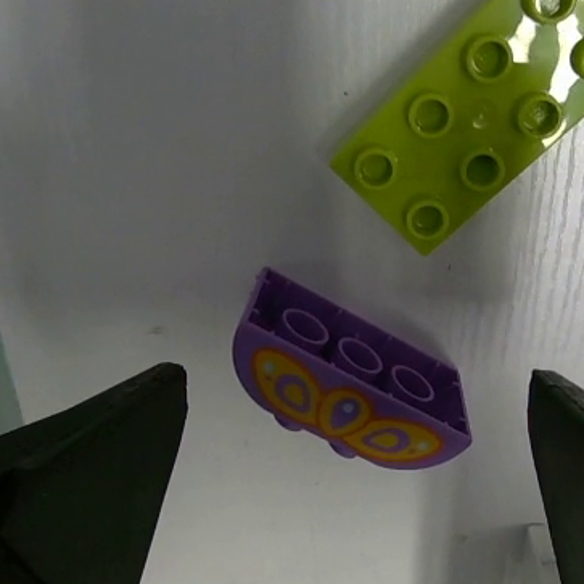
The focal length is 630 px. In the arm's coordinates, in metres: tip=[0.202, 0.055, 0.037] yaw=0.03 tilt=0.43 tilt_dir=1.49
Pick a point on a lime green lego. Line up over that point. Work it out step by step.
Lime green lego: pixel (541, 53)
Spot straight below the gripper: (347, 292)
Error right in the picture: about 0.041 m
Error up in the picture: about 0.065 m
Picture right, in the arm's axes = (cos(yaw), sin(yaw)) = (cos(0.03), sin(0.03)) = (1.000, 0.030)
Picture up, in the arm's axes = (-sin(yaw), cos(yaw)) = (-0.030, 1.000)
Move = error right * picture right + error up * picture up = 0.041 * (1.000, 0.030) + 0.065 * (-0.030, 1.000) = (0.039, 0.066) m
Goal = tip + move = (0.202, 0.055) + (0.039, 0.066) = (0.241, 0.121) m
Distance to move = sqrt(0.039^2 + 0.066^2) = 0.077 m
Lined up already (within 0.02 m)? 0.077 >= 0.02, so no
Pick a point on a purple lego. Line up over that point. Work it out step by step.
Purple lego: pixel (327, 372)
Spot straight below the gripper: (347, 292)
Error right in the picture: about -0.005 m
Error up in the picture: about -0.006 m
Picture right, in the arm's axes = (cos(yaw), sin(yaw)) = (cos(0.03), sin(0.03)) = (1.000, 0.030)
Picture up, in the arm's axes = (-sin(yaw), cos(yaw)) = (-0.030, 1.000)
Move = error right * picture right + error up * picture up = -0.005 * (1.000, 0.030) + (-0.006) * (-0.030, 1.000) = (-0.005, -0.006) m
Goal = tip + move = (0.202, 0.055) + (-0.005, -0.006) = (0.197, 0.049) m
Distance to move = sqrt((-0.005)^2 + (-0.006)^2) = 0.008 m
Lined up already (within 0.02 m)? 0.008 < 0.02, so yes
